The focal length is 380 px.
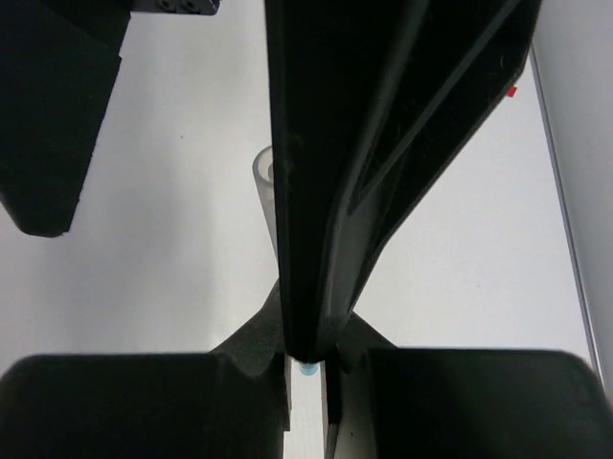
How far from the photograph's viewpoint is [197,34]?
0.349m

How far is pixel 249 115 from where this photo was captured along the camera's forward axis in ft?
1.160

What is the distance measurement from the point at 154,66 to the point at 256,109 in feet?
0.310

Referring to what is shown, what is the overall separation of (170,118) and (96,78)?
21.8 cm

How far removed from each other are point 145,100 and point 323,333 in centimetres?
31.0

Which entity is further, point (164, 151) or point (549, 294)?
point (549, 294)

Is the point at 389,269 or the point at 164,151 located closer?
the point at 164,151

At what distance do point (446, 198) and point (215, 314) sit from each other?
28.9cm

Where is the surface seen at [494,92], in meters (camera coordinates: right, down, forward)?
(0.035, -0.027, 0.072)

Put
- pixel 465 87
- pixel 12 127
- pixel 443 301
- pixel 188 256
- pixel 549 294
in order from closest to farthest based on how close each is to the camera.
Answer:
pixel 465 87 < pixel 12 127 < pixel 188 256 < pixel 443 301 < pixel 549 294

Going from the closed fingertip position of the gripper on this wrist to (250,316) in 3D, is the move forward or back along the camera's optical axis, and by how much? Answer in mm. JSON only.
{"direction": "forward", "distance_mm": 167}

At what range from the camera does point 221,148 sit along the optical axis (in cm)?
33.6

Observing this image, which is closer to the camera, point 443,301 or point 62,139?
point 62,139

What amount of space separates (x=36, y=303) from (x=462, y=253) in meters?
0.400

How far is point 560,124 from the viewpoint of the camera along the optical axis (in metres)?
0.580

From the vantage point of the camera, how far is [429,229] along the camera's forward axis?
41.6cm

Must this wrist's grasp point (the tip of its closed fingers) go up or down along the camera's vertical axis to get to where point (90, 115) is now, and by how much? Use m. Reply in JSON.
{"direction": "up", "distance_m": 0.060}

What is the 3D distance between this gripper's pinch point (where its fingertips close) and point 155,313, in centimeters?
18.5

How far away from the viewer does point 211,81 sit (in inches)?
13.58

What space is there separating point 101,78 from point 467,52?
112 mm

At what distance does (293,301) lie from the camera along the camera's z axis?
6.7cm

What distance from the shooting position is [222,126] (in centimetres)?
34.0

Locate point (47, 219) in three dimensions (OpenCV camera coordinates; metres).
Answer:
(-0.081, -0.004, 0.114)

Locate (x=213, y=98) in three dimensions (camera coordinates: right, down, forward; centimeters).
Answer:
(-9.0, -12.2, 34.2)

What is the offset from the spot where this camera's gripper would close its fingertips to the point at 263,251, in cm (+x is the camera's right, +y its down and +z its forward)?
(-4.0, -0.6, 18.3)

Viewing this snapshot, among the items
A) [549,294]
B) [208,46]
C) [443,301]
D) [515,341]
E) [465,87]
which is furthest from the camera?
[549,294]

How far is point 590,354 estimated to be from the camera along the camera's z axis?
49.7 cm
